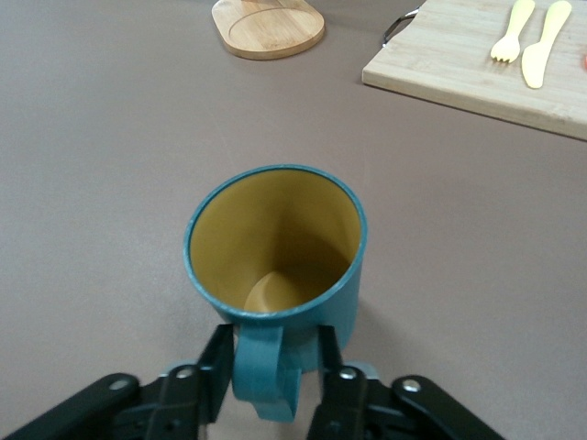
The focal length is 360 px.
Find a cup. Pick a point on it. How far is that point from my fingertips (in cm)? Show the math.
Where the fingertips would meet: pixel (274, 358), depth: about 16.4 cm
Cup: pixel (276, 238), depth: about 22.2 cm
Ahead = object depth - fingertip depth = 22.2 - 16.4 = 5.8 cm
Right of the fingertips: about -0.2 cm
Down from the fingertips: about -5.3 cm
Distance = sqrt(ahead^2 + right^2 + down^2) = sqrt(5.8^2 + (-0.2)^2 + (-5.3)^2) = 7.9 cm
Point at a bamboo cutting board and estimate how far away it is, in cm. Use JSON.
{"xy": [437, 61], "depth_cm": 37.3}
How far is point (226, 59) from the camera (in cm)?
45.7
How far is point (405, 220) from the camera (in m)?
0.273
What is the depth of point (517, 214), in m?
0.266
